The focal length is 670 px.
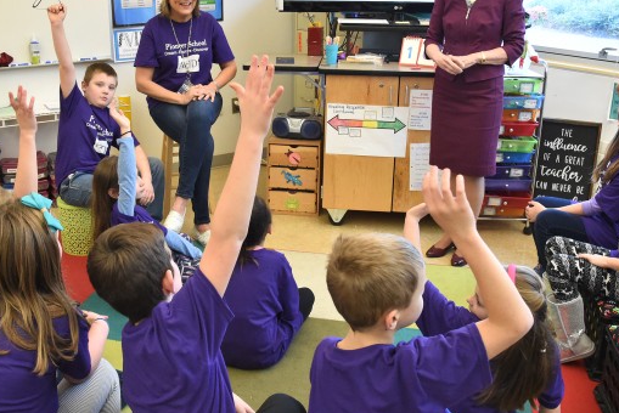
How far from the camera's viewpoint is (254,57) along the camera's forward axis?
1406mm

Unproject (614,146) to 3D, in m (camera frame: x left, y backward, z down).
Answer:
(-1.24, -2.79, -0.25)

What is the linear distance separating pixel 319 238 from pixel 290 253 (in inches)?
10.7

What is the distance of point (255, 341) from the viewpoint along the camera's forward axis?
7.87 feet

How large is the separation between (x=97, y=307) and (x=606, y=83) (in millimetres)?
3005

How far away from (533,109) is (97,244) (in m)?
2.84

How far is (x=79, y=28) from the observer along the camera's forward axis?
165 inches

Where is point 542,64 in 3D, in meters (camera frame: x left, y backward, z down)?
(-1.30, -3.81, -0.79)

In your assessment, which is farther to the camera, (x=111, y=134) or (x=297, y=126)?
(x=297, y=126)

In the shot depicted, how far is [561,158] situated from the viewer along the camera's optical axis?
400 centimetres

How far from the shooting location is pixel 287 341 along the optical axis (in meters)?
2.60

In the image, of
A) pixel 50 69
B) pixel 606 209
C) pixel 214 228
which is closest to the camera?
pixel 214 228

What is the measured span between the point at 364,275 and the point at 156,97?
2489 millimetres

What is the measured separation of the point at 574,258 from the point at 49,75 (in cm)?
324

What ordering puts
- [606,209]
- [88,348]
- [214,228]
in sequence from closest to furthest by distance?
[214,228], [88,348], [606,209]

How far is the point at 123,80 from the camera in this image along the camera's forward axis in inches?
175

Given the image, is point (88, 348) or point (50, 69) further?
point (50, 69)

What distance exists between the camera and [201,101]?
3.51 meters

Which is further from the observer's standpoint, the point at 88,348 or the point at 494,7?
the point at 494,7

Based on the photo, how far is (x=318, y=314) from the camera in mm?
2952

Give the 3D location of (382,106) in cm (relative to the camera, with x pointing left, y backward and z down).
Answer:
(-41, -380, -56)

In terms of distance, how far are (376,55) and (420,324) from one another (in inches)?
100

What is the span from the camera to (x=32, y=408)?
1456mm
